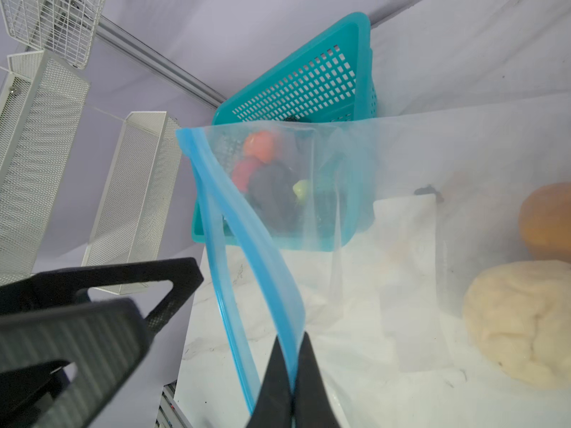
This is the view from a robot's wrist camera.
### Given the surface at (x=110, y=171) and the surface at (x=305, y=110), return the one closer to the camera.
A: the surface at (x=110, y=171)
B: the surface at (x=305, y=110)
B

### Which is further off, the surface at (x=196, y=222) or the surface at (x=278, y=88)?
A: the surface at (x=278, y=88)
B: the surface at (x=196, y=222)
B

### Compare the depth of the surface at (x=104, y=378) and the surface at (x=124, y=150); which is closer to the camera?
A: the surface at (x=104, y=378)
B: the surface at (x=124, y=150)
A

